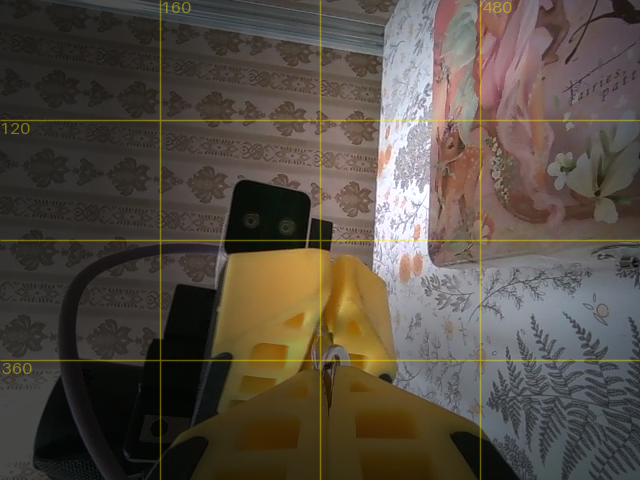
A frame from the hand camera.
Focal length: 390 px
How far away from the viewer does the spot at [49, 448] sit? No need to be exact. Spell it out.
One hundred eighty-five millimetres.
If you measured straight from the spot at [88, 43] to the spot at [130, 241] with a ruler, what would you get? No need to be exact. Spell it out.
Three hundred sixty-five millimetres.
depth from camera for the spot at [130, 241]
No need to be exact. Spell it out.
Six hundred seventy-eight millimetres.
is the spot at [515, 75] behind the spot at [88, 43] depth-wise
No.
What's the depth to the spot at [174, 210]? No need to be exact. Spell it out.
Six hundred ninety-four millimetres.
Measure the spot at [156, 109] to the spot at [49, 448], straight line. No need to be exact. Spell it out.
Six hundred forty millimetres.
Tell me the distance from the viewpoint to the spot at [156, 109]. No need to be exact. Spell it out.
Seven hundred two millimetres.
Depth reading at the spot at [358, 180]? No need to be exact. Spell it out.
Seven hundred fifty millimetres.
